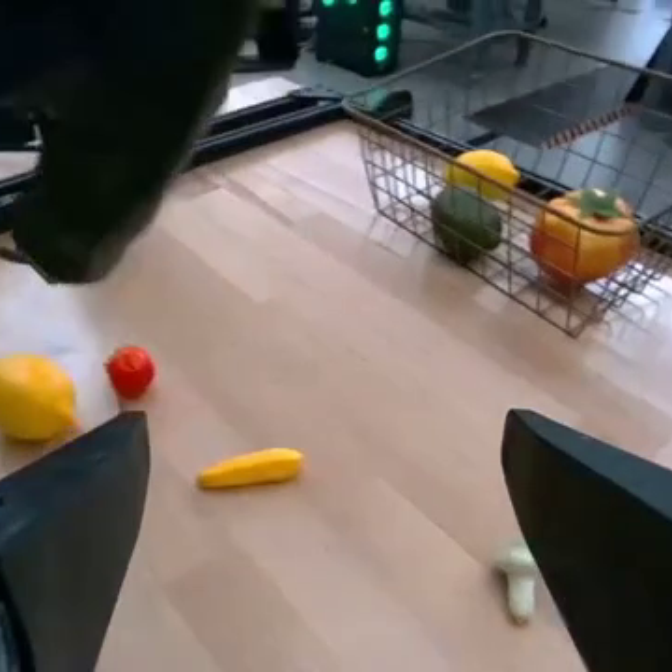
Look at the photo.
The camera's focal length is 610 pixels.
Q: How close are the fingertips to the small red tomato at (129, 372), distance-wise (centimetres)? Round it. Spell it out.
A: thirty-four centimetres
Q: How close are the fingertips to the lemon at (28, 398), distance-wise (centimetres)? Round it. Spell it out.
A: thirty-three centimetres
